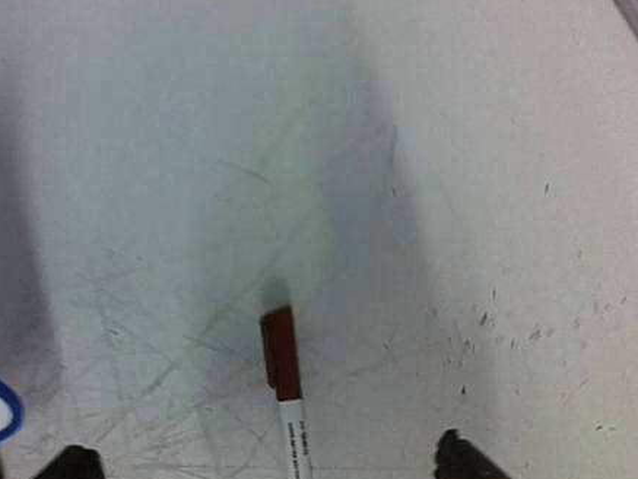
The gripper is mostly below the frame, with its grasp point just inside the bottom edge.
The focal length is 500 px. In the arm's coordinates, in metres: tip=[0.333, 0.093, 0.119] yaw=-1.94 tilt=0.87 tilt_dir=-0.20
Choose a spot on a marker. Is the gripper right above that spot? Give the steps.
Marker: at (288, 432)
Going straight down, the gripper lands at: (323, 446)
Offset right in the image ≈ -0.016 m
Offset up in the image ≈ 0.007 m
Image right, in the arm's axes = (cos(yaw), sin(yaw)) = (cos(-1.94), sin(-1.94)) = (-0.361, -0.933)
Image up, in the arm's axes = (-sin(yaw), cos(yaw)) = (0.933, -0.361)
Move = offset right * image right + offset up * image up = -0.016 * (-0.361, -0.933) + 0.007 * (0.933, -0.361) = (0.012, 0.012) m
New position = tip + move = (0.333, 0.093) + (0.012, 0.012) = (0.345, 0.105) m
Length of the move = sqrt(0.012^2 + 0.012^2) = 0.017 m
Lined up (within 0.02 m)? 0.017 < 0.02, so yes
